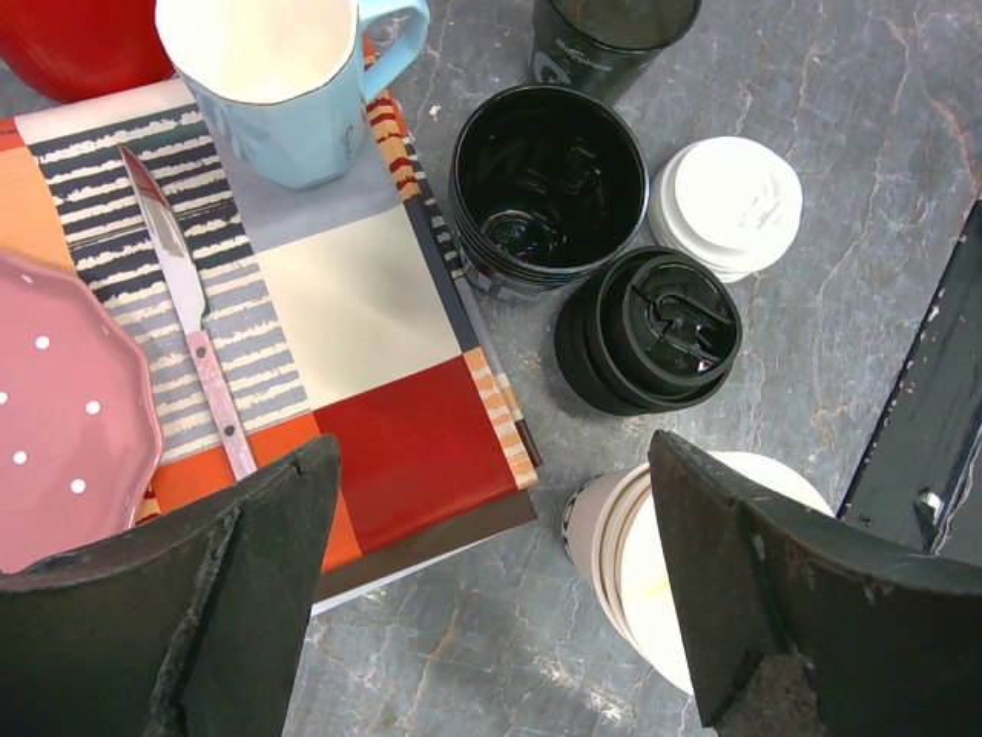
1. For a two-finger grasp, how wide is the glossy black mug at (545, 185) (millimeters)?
Best guess: 91 mm.
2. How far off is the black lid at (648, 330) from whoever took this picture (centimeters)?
That's 30.5 cm.
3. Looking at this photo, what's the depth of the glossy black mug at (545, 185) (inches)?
The glossy black mug at (545, 185) sits about 13.0 in away.
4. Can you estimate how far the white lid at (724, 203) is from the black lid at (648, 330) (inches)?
Just about 4.5 in.
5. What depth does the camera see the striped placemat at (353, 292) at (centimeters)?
About 35.2 cm from the camera.
